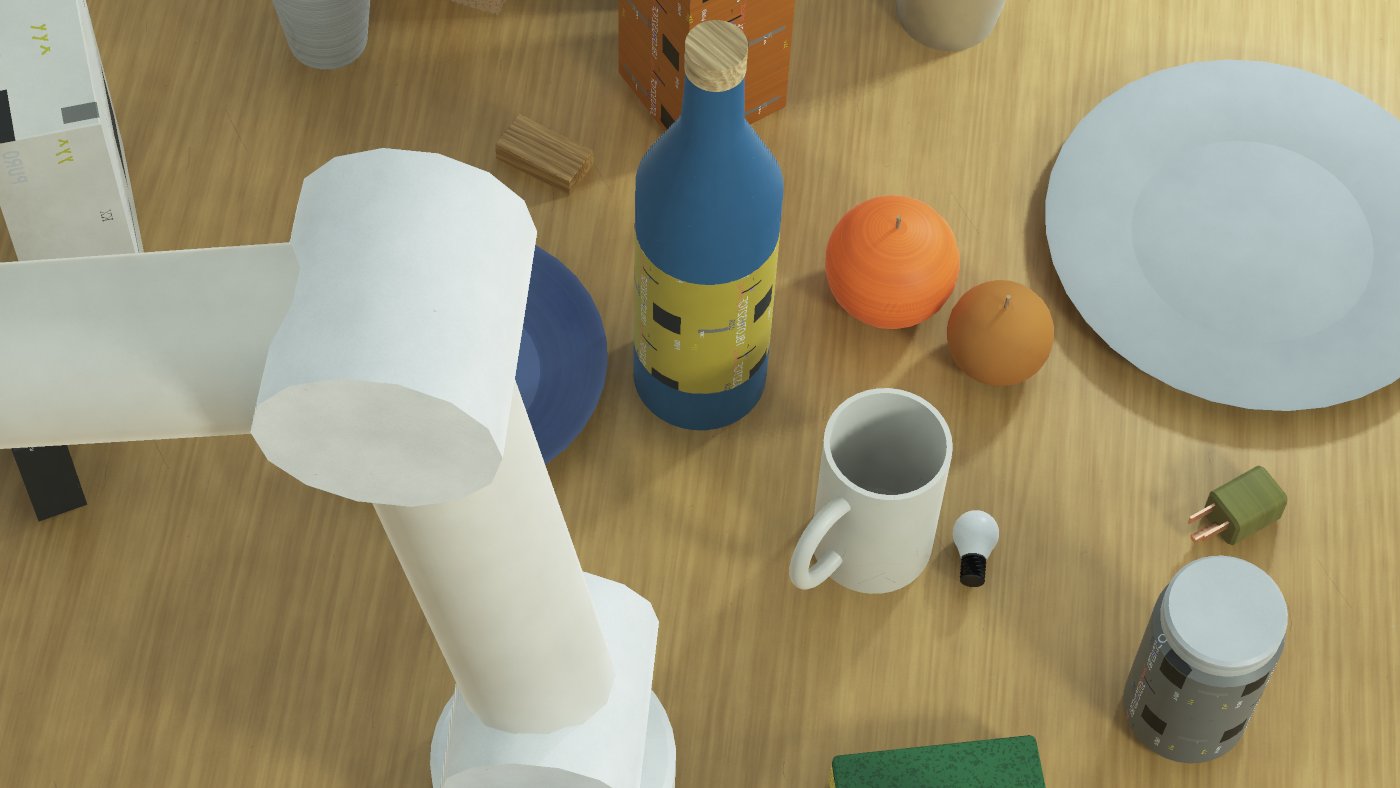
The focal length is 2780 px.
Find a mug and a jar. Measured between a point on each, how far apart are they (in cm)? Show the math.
Mug: at (867, 523), depth ≈ 144.4 cm
Jar: at (1205, 659), depth ≈ 136.4 cm
Difference across the image ≈ 17.3 cm
Depth difference = 144.4 − 136.4 = 8.0 cm
Total distance = √(difference across the image² + depth difference²) = √(17.3² + 8.0²) = 19.1 cm
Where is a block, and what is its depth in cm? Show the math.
Location: (544, 154)
Edge pixels: (504, 133), (584, 174)
Span in pixels = √((584 − 504)² + (174 − 133)²) = 90 px
Actual span ≈ 5.5 cm
Distance from the camera = focal length × actual span ÷ span in pixels = 2780 × 5.5 ÷ 90 = 169.9 cm
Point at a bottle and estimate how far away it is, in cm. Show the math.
Location: (706, 246)
Edge pixels: (635, 223), (779, 226)
Span in pixels = √((779 − 635)² + (226 − 223)²) = 144 px
Actual span ≈ 7.4 cm
Distance from the camera = focal length × actual span ÷ span in pixels = 2780 × 7.4 ÷ 144 = 142.9 cm
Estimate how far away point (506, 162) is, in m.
1.650
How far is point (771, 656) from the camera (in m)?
1.490
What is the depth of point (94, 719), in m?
1.461
